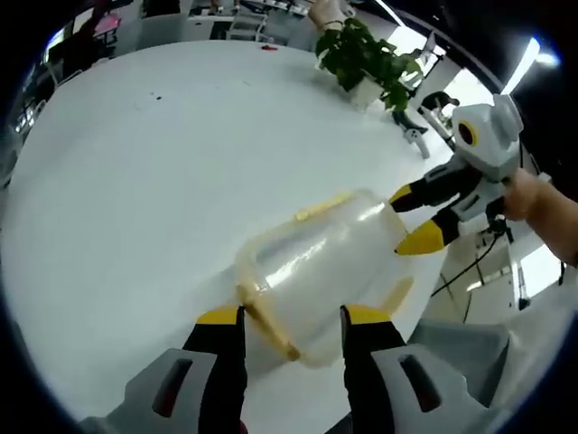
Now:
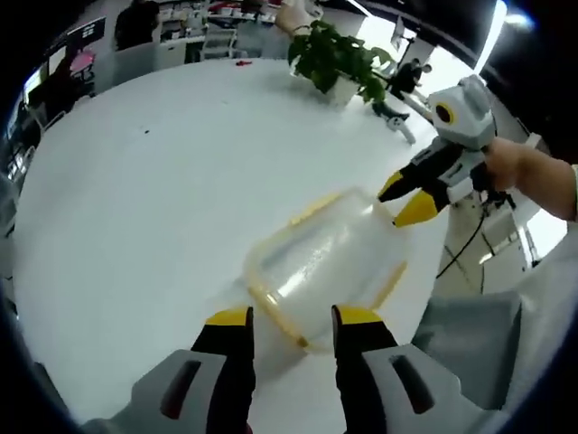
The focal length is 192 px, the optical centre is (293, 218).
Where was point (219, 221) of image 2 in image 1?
[219, 203]
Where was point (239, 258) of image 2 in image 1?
[236, 246]
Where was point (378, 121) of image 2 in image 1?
[396, 130]
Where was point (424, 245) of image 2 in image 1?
[424, 262]
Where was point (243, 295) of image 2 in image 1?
[233, 289]
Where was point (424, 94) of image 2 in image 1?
[443, 114]
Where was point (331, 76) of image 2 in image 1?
[357, 75]
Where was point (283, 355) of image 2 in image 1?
[266, 357]
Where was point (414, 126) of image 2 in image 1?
[429, 141]
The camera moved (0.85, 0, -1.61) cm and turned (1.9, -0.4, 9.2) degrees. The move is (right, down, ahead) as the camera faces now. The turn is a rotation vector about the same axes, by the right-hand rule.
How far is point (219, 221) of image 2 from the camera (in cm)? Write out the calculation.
Match in image 1: (219, 203)
Lens distortion: small
With the camera's turn undone = (219, 203) rotated by (-1.9, 0.4, -9.2) degrees = (220, 221)
Parallax in x = 220 - 219 = 1 px, too small to triangulate
Depth by eye ≈ 23.1 cm
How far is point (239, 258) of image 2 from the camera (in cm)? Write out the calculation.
Match in image 1: (236, 246)
Lens distortion: small
With the camera's turn undone = (236, 246) rotated by (-1.9, 0.4, -9.2) degrees = (243, 261)
Parallax in x = 243 - 239 = 4 px, too small to triangulate
Depth by eye ≈ 21.3 cm
